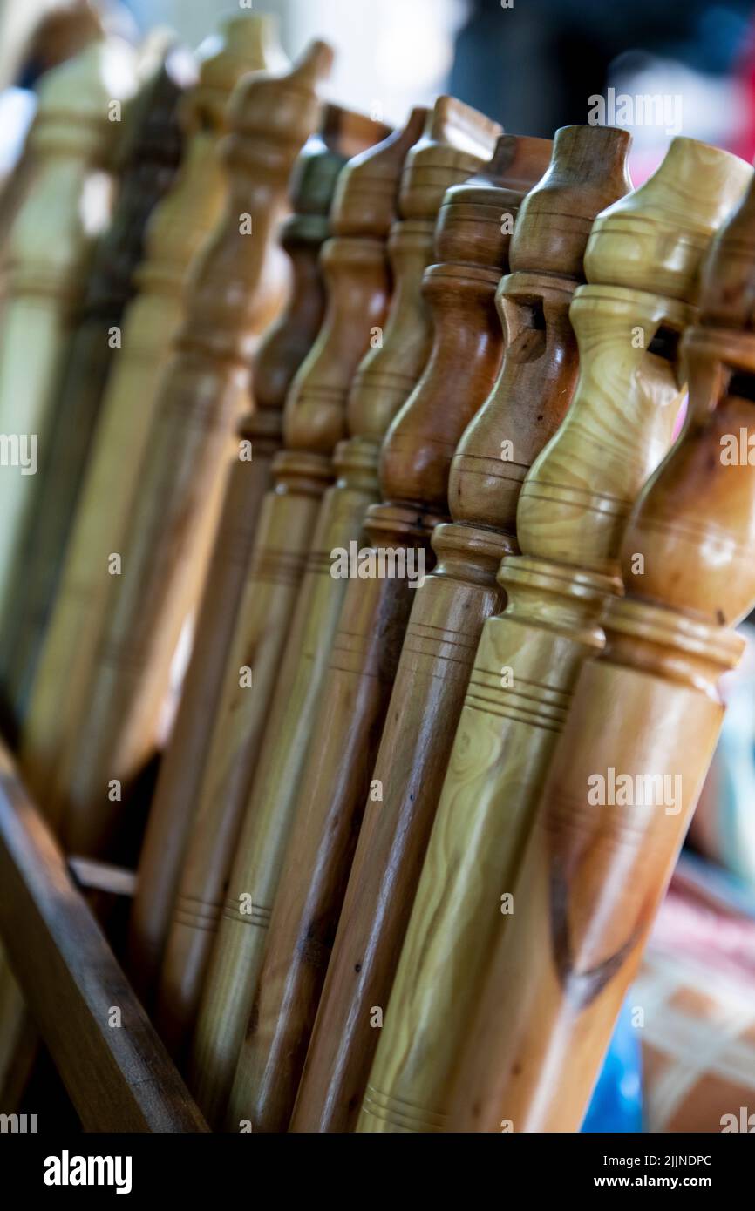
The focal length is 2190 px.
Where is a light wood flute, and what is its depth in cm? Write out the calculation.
Position in the image: (339, 527)
Edge pixels: (208, 1108), (449, 98)
Size in the image = sqrt((449 - 208)**2 + (1108 - 98)**2) = 1038 px
True size ~ 34.8 cm
Distance from the camera = focal length * true size / size in the image = 2190 * 34.8 / 1038 = 73.4 cm
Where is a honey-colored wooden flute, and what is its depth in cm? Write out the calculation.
Position in the image: (355, 708)
Edge pixels: (254, 1115), (508, 134)
Size in the image = sqrt((508 - 254)**2 + (1115 - 134)**2) = 1013 px
True size ~ 32.3 cm
Distance from the camera = focal length * true size / size in the image = 2190 * 32.3 / 1013 = 69.8 cm
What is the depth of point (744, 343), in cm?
58.3
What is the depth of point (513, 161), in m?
0.694
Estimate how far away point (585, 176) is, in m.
0.646
